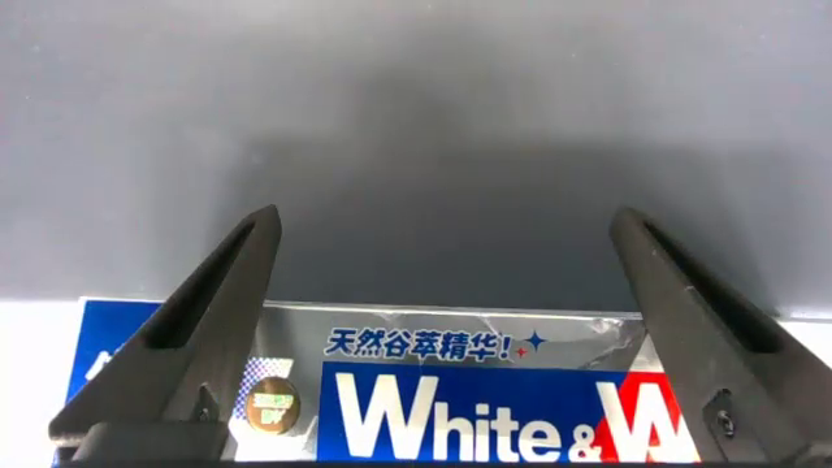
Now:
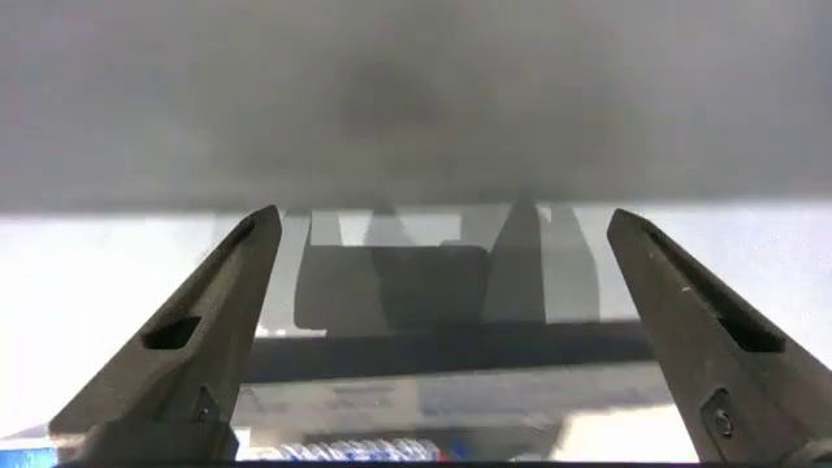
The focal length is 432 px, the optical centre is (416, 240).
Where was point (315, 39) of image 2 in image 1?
[362, 109]
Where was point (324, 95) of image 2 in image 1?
[370, 171]
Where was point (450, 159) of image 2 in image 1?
[505, 246]
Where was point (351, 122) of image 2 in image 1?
[398, 202]
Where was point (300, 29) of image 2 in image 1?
[347, 98]
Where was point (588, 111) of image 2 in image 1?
[658, 194]
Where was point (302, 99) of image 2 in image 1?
[346, 175]
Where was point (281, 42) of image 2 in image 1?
[326, 111]
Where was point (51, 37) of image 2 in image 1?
[97, 104]
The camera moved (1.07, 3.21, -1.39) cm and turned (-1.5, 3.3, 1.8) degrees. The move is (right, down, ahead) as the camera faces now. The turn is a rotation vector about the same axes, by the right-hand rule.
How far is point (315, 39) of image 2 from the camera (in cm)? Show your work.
Match in image 1: (362, 109)
Lens distortion: small
Corrected for the turn = (362, 109) rotated by (1.5, -3.3, -1.8) degrees = (332, 97)
Parallax in y = 97 − 39 = 58 px
Pixels from centre = 97 − 240 = -143 px
Depth = (focal length × move down − pixels from centre × move ahead) ÷ parallax = (432 × 3.21 − (-143) × (-1.39)) ÷ 58 = (1386.72 − 198.77) ÷ 58 = 1187.95 ÷ 58 = 20.5 cm
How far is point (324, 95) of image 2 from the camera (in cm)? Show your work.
Match in image 1: (370, 171)
Lens distortion: small
Corrected for the turn = (370, 171) rotated by (1.5, -3.3, -1.8) degrees = (342, 161)
Parallax in y = 161 − 95 = 66 px
Pixels from centre = 161 − 240 = -79 px
Depth = (focal length × move down − pixels from centre × move ahead) ÷ parallax = (432 × 3.21 − (-79) × (-1.39)) ÷ 66 = (1386.72 − 109.81) ÷ 66 = 1276.91 ÷ 66 = 19.3 cm
